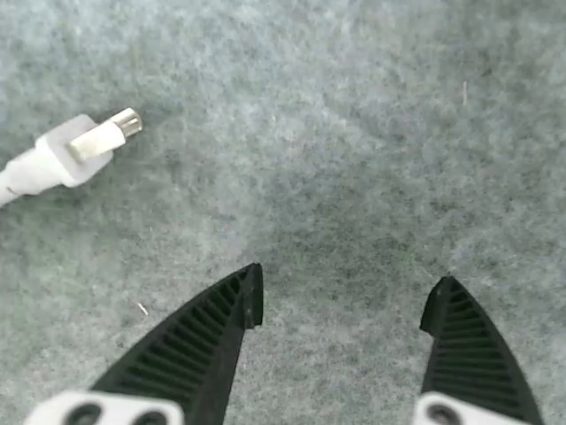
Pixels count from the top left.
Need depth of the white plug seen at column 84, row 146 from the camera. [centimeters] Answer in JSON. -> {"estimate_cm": 10.8}
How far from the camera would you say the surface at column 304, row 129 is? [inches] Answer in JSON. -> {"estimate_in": 4.8}
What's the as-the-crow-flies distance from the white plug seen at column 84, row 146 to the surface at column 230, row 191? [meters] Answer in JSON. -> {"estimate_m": 0.042}
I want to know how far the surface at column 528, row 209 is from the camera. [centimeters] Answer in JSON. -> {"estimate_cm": 13.1}
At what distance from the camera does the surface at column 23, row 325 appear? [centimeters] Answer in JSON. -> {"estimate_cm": 13.2}
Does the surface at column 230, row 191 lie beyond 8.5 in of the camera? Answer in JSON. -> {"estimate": false}
